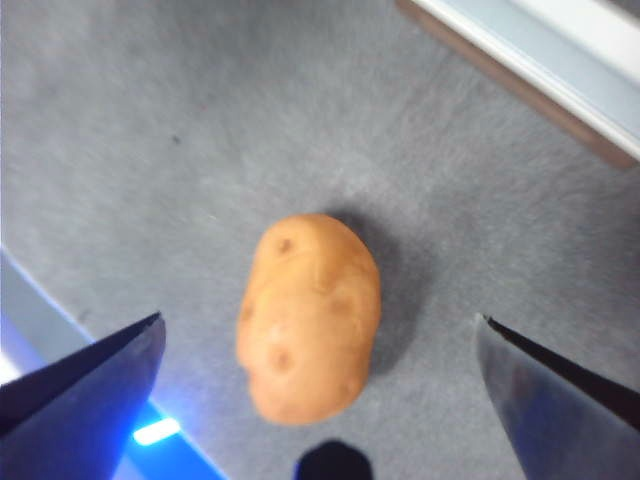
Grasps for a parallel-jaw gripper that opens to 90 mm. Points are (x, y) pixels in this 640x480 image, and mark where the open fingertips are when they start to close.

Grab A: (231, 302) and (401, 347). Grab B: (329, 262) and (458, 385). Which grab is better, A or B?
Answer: A

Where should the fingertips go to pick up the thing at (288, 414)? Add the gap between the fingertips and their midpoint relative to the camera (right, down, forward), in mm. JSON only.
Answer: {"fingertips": [[234, 297], [403, 332]], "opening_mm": 83, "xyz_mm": [-6, 36, 211]}

